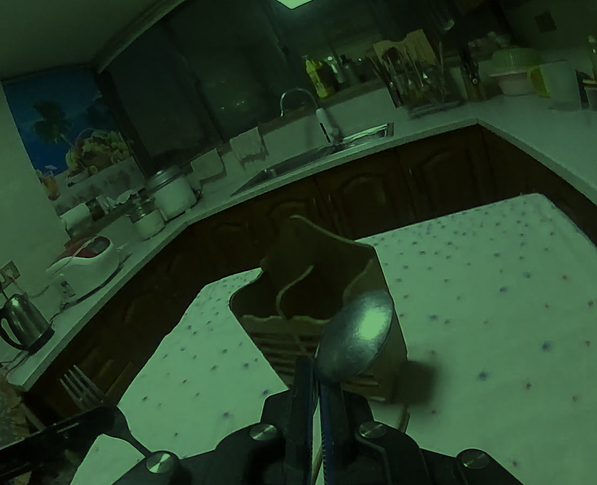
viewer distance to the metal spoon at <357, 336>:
10.3 centimetres.
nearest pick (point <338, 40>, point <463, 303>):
Point <463, 303>.
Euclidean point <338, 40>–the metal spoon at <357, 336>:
199.1 centimetres.
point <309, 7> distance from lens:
162.9 centimetres.
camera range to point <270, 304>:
36.1 centimetres.
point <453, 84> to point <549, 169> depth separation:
89.2 centimetres.
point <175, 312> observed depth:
142.5 centimetres.
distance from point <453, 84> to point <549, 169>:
113.7 centimetres.
